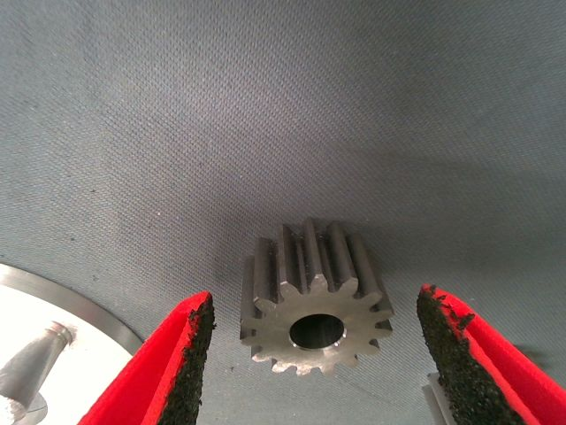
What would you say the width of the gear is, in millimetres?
38 mm.
